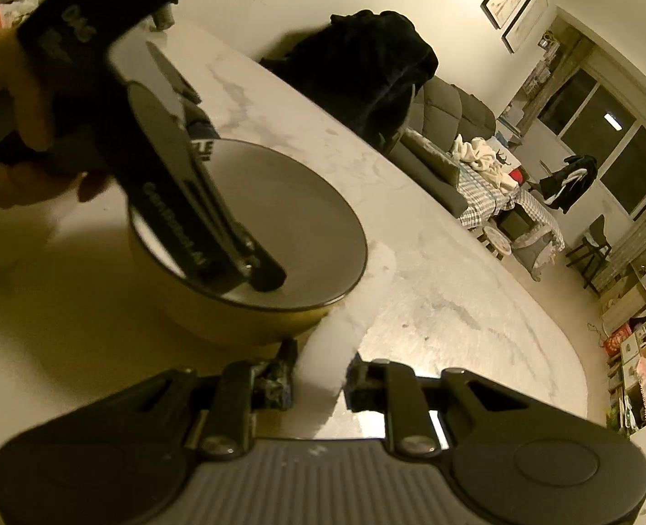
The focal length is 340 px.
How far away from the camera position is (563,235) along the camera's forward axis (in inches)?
146.90

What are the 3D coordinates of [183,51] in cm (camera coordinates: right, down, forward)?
(-23.6, -35.9, 46.2)

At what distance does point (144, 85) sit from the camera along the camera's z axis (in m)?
0.112

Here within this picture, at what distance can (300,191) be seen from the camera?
0.203 m

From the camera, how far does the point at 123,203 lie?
0.678 ft

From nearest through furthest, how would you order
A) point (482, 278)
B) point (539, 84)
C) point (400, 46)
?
point (482, 278), point (400, 46), point (539, 84)

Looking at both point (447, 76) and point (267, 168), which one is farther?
point (447, 76)

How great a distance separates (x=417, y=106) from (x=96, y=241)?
6.129 ft

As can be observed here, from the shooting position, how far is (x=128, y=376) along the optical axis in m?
0.140

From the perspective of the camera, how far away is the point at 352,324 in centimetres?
12.3

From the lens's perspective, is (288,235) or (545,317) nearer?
(288,235)

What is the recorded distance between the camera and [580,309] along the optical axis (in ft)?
8.907

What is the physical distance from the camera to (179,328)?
0.172 m

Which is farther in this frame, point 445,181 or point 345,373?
point 445,181

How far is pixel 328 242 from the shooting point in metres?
0.188

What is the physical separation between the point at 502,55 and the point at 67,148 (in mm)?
3391

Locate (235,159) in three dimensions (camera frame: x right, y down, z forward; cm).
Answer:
(-5.3, -6.2, 19.4)

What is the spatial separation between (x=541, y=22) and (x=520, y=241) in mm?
2343

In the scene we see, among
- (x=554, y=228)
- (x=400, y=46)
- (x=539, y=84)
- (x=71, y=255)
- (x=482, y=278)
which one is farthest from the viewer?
(x=539, y=84)

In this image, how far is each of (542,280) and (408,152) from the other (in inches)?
90.68

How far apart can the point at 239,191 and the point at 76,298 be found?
0.381 ft

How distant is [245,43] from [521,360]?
1209mm

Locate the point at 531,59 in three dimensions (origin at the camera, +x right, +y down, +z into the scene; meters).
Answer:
(2.381, -2.320, 2.846)
